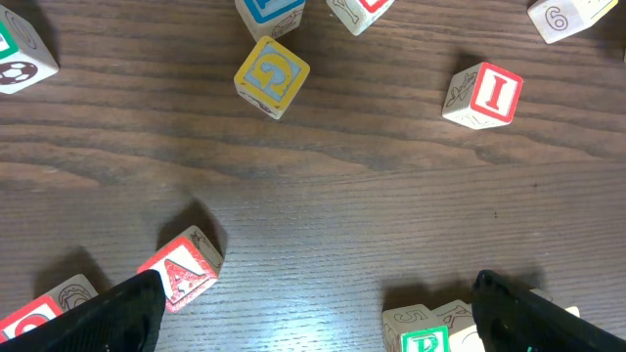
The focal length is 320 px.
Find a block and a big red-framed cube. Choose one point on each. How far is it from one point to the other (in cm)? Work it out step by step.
Block: at (272, 73), depth ≈ 16.6 cm
Big red-framed cube: at (42, 309), depth ≈ 15.1 cm
Gap in the image plane ≈ 16.0 cm
Depth gap = 16.6 - 15.1 = 1.5 cm
Distance = √(gap in the image plane² + depth gap²) = √(16.0² + 1.5²) = 16.1 cm
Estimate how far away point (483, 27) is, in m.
0.219
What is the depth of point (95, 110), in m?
0.179
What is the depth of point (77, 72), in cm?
17.7
